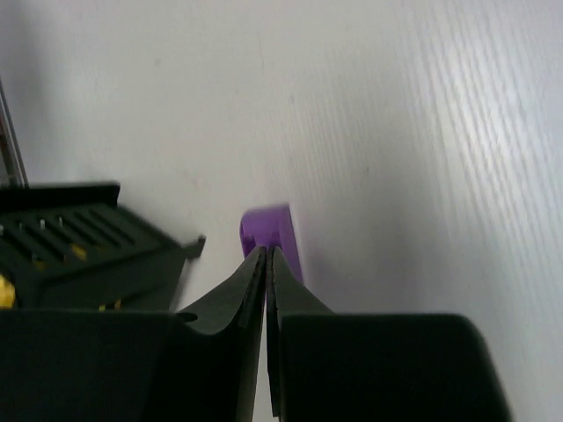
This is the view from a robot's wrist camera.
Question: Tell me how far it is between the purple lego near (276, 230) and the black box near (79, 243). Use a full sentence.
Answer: The purple lego near (276, 230) and the black box near (79, 243) are 12.4 cm apart.

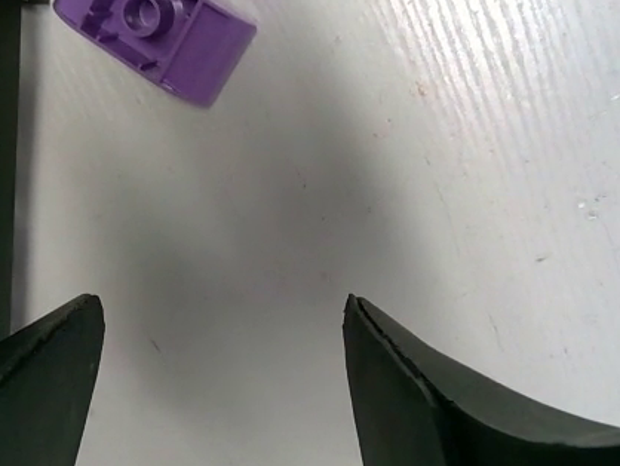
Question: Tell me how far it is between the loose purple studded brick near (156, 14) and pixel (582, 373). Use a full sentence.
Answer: The loose purple studded brick near (156, 14) and pixel (582, 373) are 20.8 cm apart.

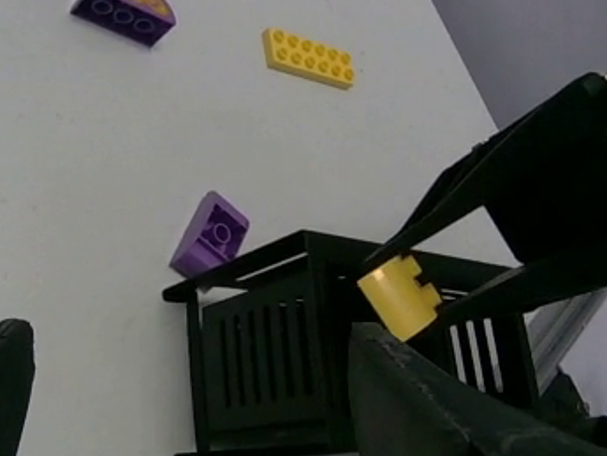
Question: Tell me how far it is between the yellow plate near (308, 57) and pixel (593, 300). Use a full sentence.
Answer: The yellow plate near (308, 57) and pixel (593, 300) are 47.5 cm apart.

